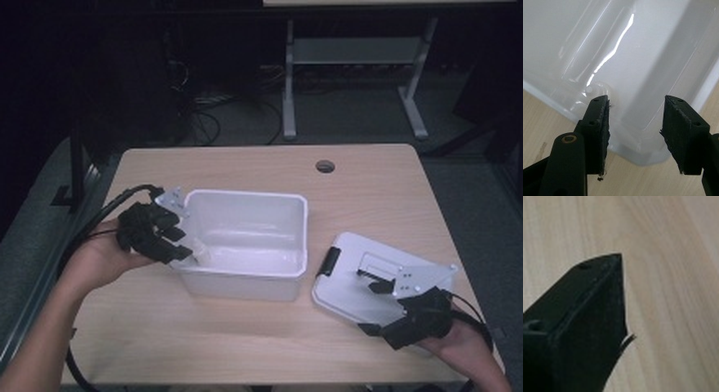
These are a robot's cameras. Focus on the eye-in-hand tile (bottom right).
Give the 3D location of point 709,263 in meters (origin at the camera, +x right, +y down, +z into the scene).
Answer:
(0.042, -0.014, 0.186)

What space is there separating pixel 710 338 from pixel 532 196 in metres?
0.125

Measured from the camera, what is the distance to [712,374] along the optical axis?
0.543 feet

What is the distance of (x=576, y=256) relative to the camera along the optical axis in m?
0.204

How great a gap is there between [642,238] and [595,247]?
24mm

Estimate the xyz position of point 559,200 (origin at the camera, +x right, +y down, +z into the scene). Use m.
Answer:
(-0.032, -0.051, 0.220)

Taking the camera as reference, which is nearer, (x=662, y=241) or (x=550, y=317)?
(x=550, y=317)

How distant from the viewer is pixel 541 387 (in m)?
0.074

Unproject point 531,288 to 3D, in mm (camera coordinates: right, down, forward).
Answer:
(-41, -3, 202)

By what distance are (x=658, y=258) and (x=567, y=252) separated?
46mm

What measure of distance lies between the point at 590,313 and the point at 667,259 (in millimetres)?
114

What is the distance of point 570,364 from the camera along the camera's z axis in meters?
0.076

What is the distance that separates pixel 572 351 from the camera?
0.250ft

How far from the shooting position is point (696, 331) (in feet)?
0.573

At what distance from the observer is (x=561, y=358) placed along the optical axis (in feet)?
0.238

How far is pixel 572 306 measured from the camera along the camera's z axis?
7.8 cm

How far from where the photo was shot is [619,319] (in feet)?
0.321

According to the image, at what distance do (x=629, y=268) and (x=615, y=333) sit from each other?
101 millimetres

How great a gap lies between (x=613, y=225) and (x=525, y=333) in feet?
0.465

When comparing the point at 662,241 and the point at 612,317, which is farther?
the point at 662,241
